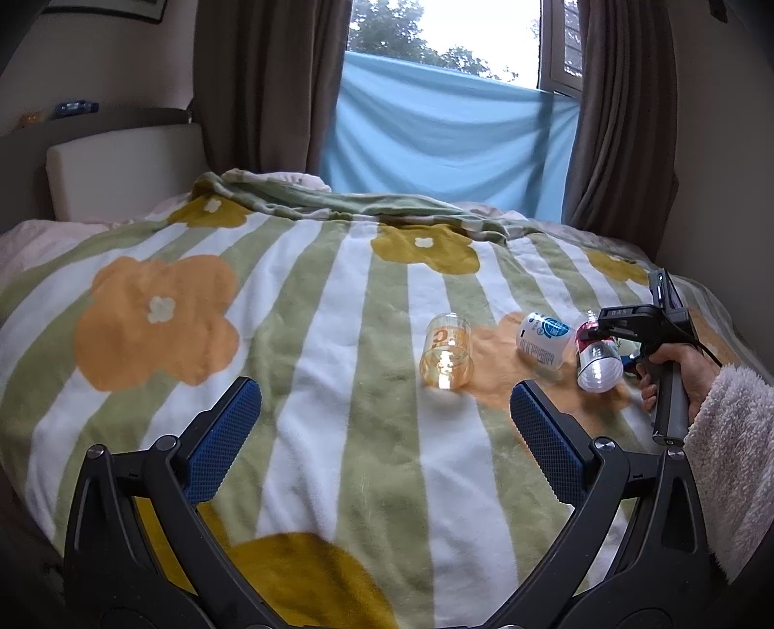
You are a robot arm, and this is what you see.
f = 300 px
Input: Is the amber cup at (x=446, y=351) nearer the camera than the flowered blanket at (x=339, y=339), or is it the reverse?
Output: amber cup
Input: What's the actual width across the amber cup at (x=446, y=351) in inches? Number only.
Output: 2.1
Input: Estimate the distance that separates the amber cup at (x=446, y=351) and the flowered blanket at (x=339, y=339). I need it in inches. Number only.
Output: 5.6
